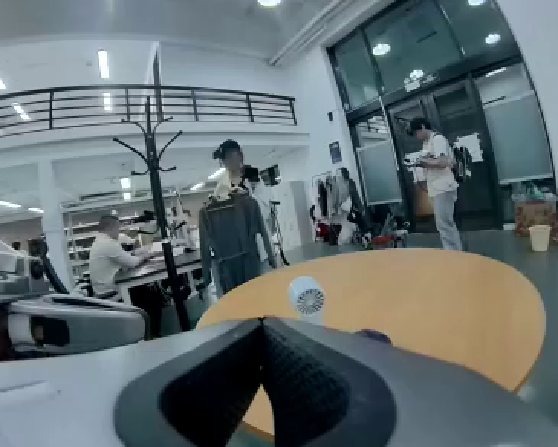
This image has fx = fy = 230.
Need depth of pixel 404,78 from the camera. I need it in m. 3.23 metres
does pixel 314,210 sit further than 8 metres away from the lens no
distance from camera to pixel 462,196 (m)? 3.04 metres
